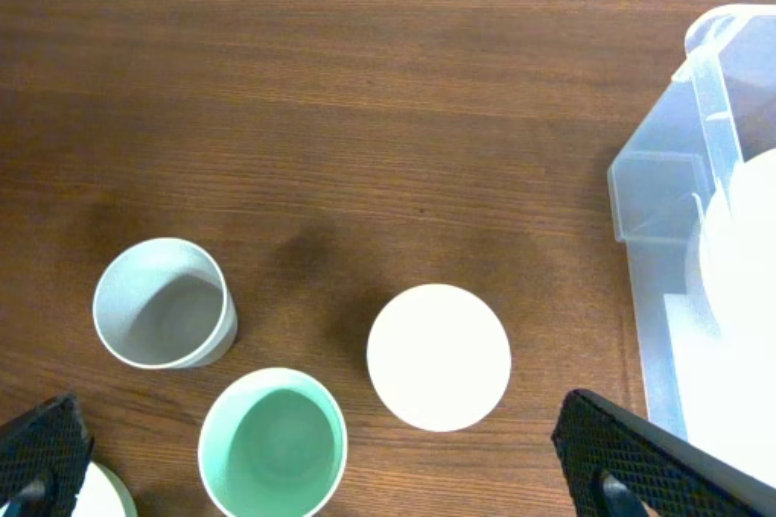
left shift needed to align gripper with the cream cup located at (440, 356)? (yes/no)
No.
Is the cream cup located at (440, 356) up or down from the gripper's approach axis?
Down.
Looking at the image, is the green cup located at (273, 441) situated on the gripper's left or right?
Left.
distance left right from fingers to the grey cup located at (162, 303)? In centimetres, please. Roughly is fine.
12 centimetres left.
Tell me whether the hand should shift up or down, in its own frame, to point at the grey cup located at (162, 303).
Down.
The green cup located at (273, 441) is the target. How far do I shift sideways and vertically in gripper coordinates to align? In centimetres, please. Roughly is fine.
4 centimetres left, 19 centimetres down.
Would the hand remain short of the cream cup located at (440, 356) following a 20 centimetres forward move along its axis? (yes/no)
No.
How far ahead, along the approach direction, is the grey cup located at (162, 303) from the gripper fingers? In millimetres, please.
Approximately 229 millimetres.
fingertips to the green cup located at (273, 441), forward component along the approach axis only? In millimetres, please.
Approximately 168 millimetres.
